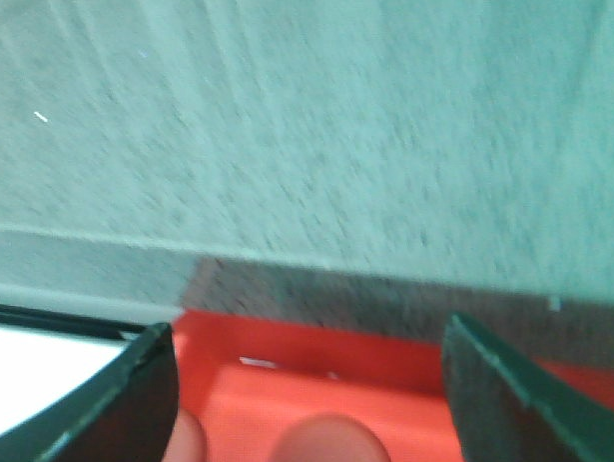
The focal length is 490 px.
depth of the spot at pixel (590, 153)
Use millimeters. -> 213 millimeters
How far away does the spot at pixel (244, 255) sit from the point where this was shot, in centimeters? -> 18.6 centimeters
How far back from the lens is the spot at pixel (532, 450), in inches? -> 3.0 inches
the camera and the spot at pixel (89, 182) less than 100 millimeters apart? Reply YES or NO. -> NO
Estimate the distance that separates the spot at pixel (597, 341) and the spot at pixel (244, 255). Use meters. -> 0.130 meters
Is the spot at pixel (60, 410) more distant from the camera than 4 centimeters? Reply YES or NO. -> YES
